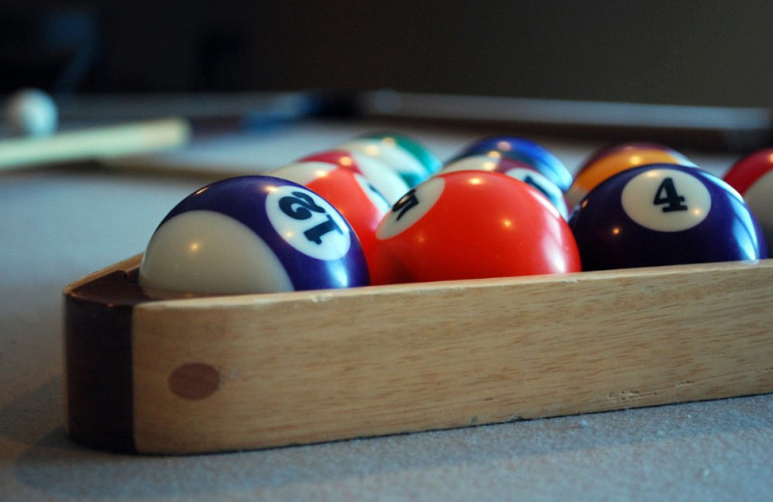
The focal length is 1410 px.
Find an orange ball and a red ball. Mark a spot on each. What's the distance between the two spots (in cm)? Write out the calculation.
Orange ball: at (619, 164), depth ≈ 53.7 cm
Red ball: at (472, 231), depth ≈ 40.9 cm
Offset in the image plane ≈ 7.0 cm
Depth offset = 53.7 − 40.9 = 12.8 cm
Total distance = √(offset in the image plane² + depth offset²) = √(7.0² + 12.8²) = 14.6 cm
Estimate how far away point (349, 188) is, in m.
0.463
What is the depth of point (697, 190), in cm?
42.6
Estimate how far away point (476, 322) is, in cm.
37.5
